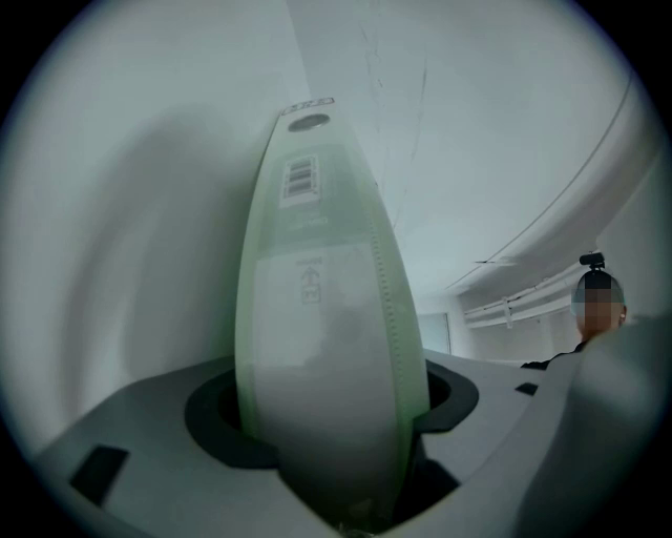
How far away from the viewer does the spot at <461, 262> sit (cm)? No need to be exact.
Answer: 118 cm
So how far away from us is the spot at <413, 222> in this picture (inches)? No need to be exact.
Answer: 31 in
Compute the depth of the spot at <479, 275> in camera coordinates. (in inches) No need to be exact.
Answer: 57 in
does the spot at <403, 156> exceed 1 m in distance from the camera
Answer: no
